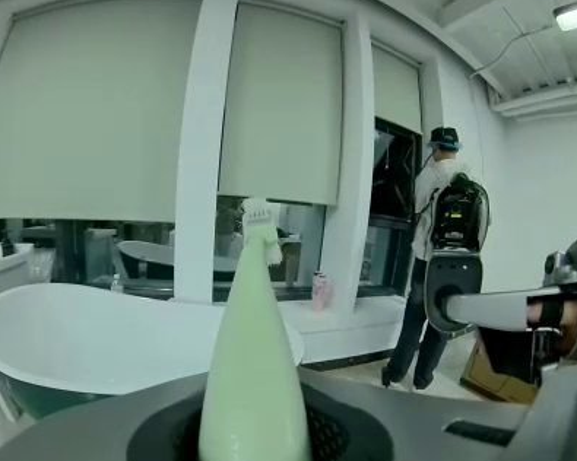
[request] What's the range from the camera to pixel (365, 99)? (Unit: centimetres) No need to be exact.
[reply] That's 129 cm.
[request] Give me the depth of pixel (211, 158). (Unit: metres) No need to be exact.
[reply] Maybe 1.03 m.
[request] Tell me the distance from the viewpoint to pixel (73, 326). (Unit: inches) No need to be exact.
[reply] The camera is 26 in from pixel (73, 326).
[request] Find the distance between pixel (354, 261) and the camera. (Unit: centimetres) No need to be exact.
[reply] Roughly 135 cm from the viewpoint.
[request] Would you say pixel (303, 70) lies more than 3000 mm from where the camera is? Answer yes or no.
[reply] No.
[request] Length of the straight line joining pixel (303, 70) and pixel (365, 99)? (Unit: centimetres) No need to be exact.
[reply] Around 44 cm.
